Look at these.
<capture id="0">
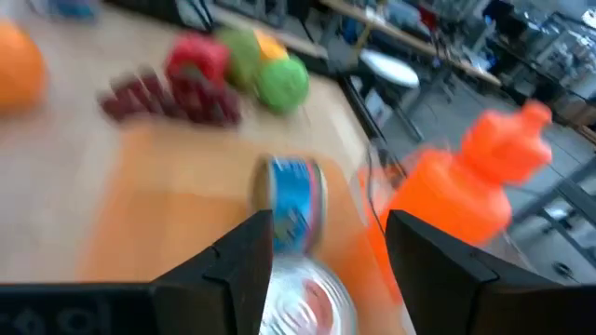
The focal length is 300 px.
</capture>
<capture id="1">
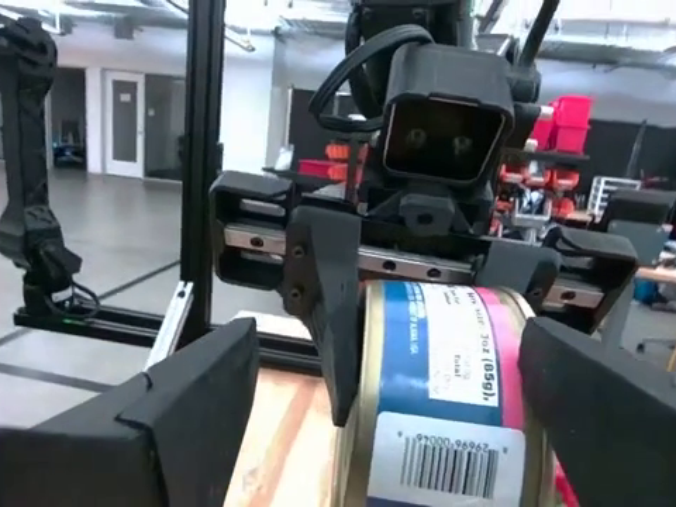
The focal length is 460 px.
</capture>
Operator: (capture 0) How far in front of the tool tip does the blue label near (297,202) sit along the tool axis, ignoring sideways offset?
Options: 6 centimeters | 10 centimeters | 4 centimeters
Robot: 10 centimeters
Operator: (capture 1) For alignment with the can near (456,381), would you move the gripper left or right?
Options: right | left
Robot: right
